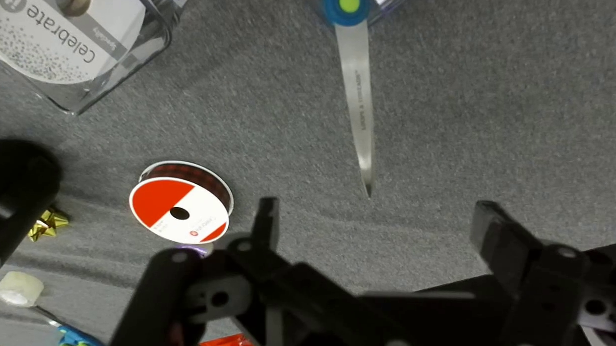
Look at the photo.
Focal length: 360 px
the spot at pixel <215, 243>-the spot at pixel <173, 70> closer to camera:
The spot at pixel <173, 70>.
the spot at pixel <417, 63>-the spot at pixel <305, 118> closer to camera:
The spot at pixel <417, 63>.
the spot at pixel <36, 161>-the spot at pixel <36, 314> closer to camera:
The spot at pixel <36, 161>.
the spot at pixel <37, 111> observed depth:
32.7 centimeters.
